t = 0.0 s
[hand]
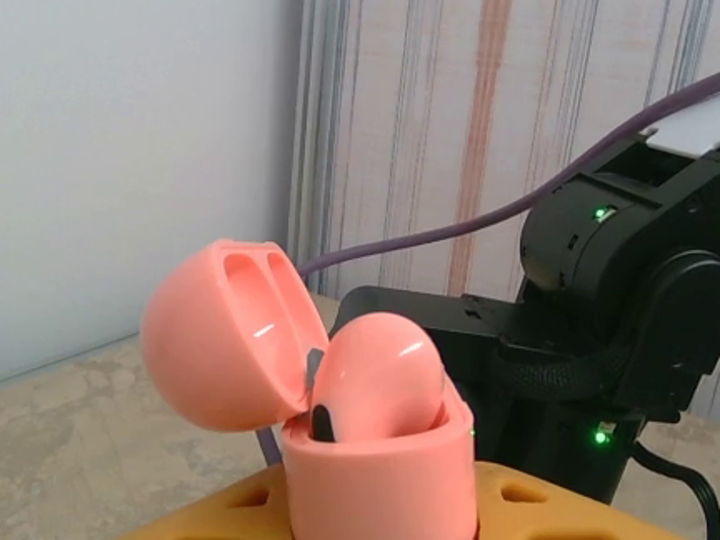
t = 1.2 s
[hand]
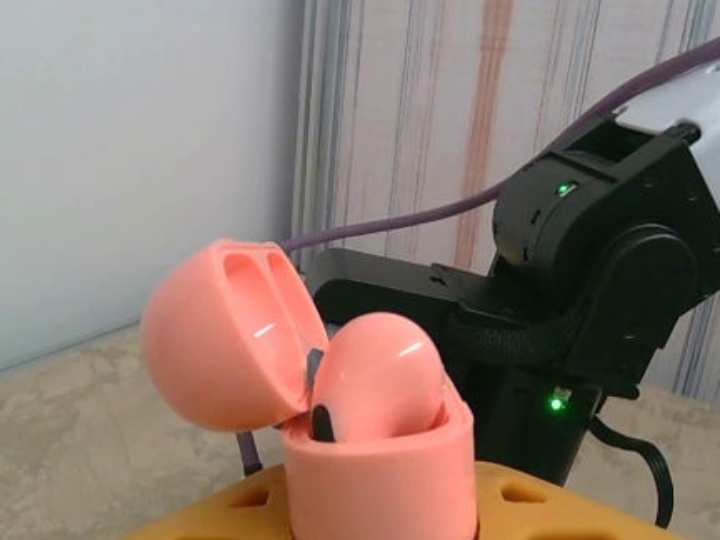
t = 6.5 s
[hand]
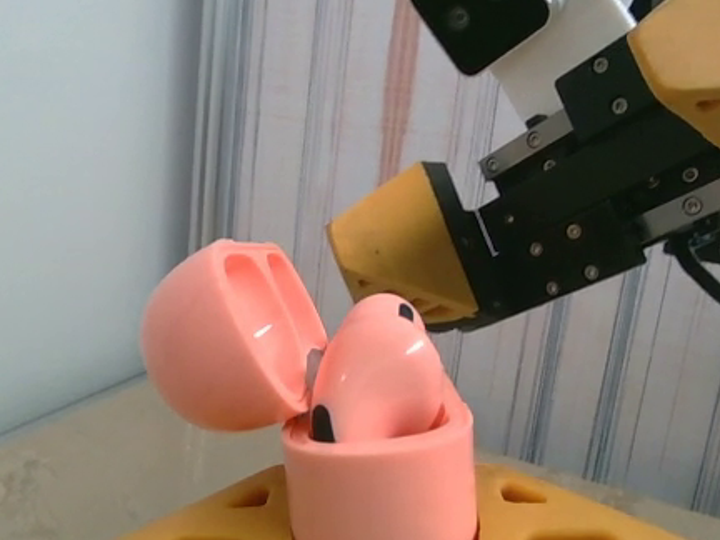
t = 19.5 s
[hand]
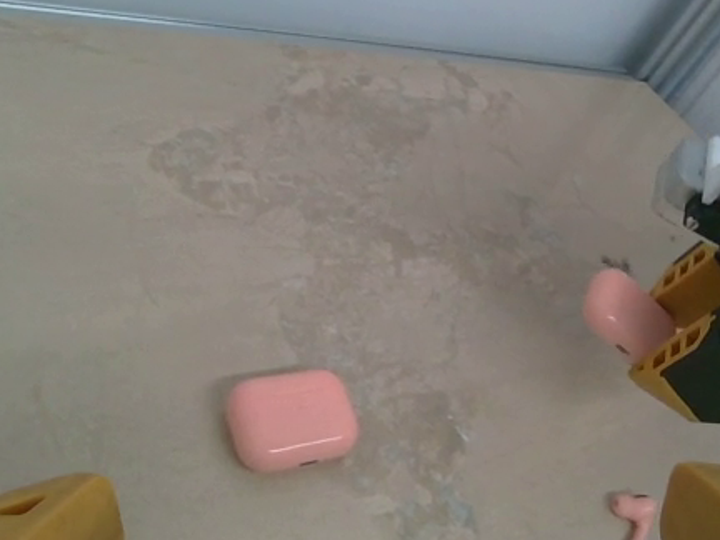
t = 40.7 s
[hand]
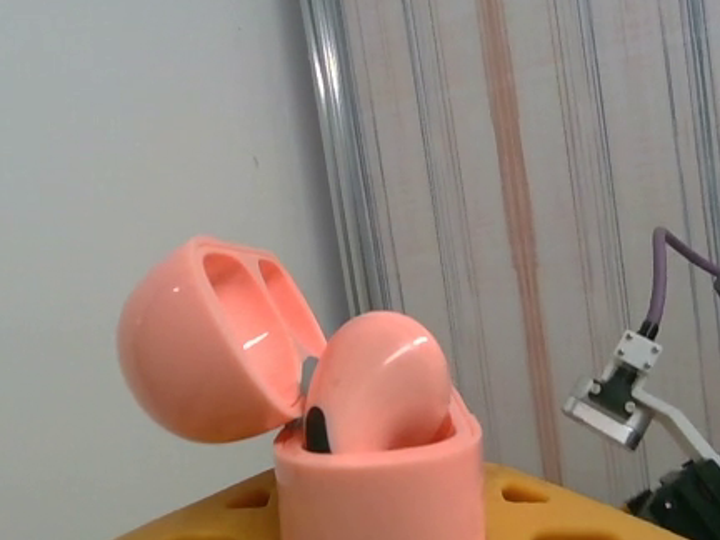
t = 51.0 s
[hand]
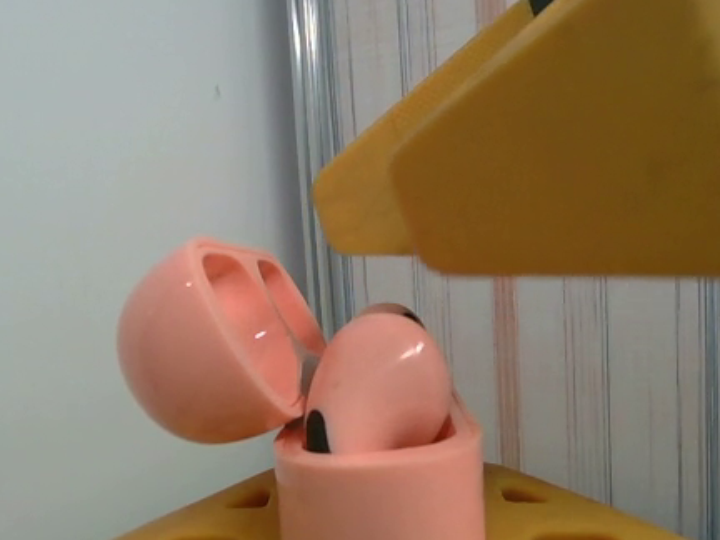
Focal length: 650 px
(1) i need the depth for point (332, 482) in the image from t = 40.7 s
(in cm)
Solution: About 5.7cm
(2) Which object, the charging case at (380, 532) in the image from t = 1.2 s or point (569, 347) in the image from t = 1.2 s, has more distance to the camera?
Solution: Point (569, 347) in the image from t = 1.2 s
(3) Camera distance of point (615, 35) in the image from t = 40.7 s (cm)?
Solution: About 71.8cm
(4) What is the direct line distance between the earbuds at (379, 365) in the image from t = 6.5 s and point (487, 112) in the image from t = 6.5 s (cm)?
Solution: About 70.9cm
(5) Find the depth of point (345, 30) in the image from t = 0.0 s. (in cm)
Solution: About 89.4cm
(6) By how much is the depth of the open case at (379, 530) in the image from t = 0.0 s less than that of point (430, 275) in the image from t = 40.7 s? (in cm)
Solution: 84.0cm
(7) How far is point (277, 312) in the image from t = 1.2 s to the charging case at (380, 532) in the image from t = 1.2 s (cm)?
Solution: About 3.1cm
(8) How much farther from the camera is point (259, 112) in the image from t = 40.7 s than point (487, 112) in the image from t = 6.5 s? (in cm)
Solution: 16.9cm
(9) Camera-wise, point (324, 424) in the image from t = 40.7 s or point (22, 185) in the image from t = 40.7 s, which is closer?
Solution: Point (324, 424) in the image from t = 40.7 s
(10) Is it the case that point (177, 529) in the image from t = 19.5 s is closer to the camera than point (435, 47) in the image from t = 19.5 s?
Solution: Yes
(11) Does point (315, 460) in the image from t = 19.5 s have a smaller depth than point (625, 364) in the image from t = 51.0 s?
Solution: Yes
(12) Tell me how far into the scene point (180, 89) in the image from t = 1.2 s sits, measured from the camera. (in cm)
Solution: About 81.0cm
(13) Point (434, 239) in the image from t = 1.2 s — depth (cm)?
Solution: About 88.8cm
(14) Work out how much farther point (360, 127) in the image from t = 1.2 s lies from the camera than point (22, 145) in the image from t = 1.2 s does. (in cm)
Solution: About 24.5cm
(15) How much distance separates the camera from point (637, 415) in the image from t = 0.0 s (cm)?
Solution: About 23.6cm
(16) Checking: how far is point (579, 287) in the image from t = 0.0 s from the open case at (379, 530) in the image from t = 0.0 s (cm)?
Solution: About 17.6cm
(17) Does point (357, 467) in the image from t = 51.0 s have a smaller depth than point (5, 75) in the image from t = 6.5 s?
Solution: Yes
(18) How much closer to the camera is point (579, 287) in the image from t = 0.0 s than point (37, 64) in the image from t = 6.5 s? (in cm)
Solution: 46.4cm
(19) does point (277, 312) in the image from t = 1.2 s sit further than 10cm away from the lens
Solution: No
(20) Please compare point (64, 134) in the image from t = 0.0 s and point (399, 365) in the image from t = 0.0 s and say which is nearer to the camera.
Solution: Point (399, 365) in the image from t = 0.0 s
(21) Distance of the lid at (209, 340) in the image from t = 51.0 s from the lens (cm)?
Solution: About 8.2cm
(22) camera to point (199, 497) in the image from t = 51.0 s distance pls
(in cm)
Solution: About 80.3cm
